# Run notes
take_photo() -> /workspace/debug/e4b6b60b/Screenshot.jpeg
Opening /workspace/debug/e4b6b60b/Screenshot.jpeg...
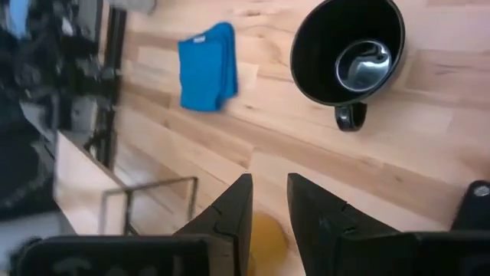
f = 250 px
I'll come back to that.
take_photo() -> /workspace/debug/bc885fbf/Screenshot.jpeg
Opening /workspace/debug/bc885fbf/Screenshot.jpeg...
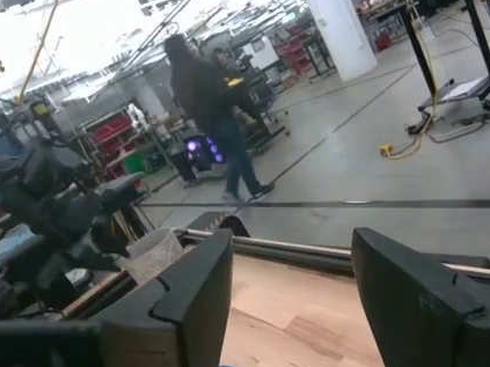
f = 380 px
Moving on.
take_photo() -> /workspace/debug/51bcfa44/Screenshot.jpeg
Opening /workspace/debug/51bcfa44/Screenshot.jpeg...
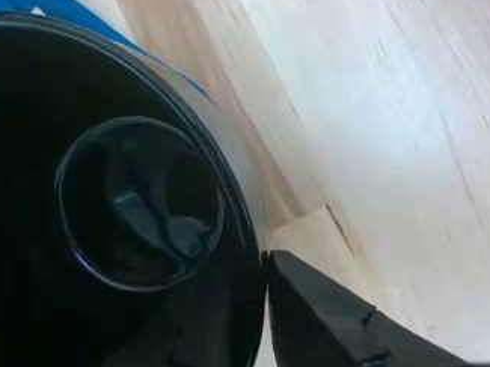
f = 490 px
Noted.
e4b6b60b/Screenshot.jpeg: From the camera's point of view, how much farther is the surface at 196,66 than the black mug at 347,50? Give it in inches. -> 7.2 in
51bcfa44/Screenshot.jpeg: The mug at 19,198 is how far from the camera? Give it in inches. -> 6.2 in
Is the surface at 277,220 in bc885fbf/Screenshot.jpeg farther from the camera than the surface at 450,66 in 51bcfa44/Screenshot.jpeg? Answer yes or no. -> yes
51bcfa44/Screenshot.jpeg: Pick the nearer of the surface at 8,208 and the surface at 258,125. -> the surface at 8,208
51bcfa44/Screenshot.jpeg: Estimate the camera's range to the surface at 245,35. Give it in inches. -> 7.4 in
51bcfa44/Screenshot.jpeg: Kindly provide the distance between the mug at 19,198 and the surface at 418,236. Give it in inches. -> 5.5 in
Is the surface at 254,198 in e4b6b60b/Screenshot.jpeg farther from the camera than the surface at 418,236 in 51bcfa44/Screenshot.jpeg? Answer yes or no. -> yes
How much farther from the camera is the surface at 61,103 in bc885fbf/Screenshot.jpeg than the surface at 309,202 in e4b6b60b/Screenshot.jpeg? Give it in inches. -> 176.7 in
